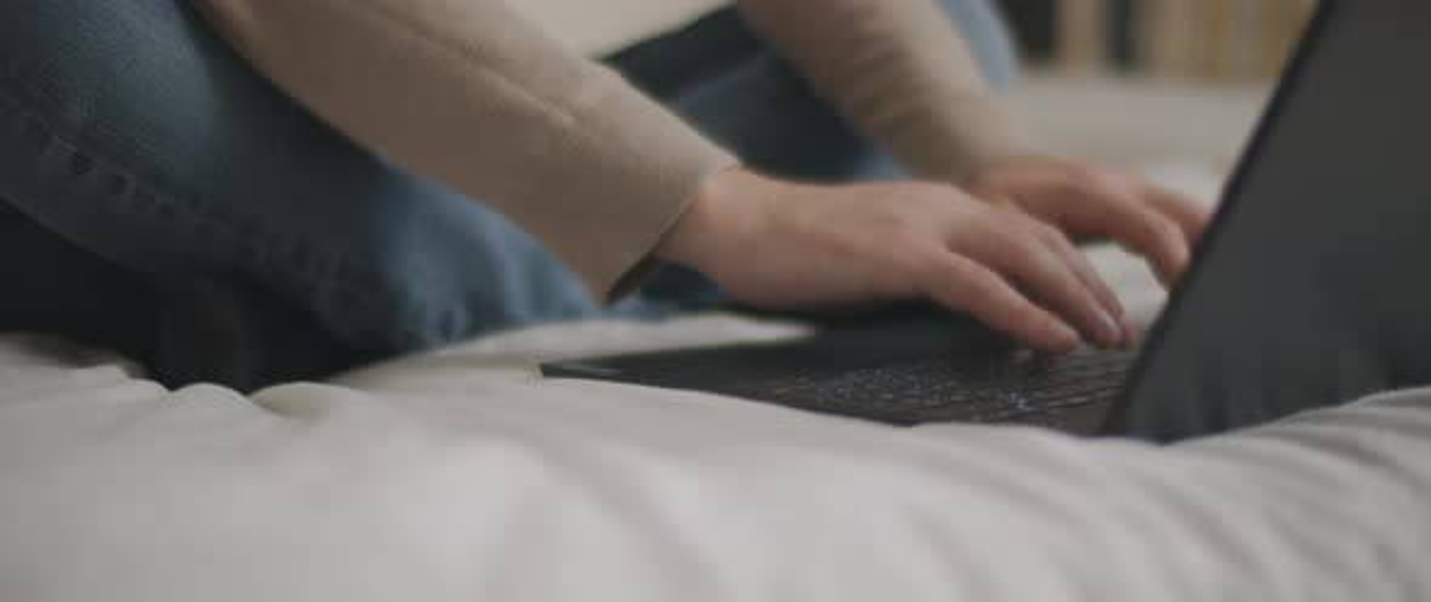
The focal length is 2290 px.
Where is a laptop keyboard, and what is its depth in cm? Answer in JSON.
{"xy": [964, 389], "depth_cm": 79.6}
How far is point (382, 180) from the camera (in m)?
0.96
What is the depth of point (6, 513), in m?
0.65
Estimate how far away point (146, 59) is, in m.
0.87
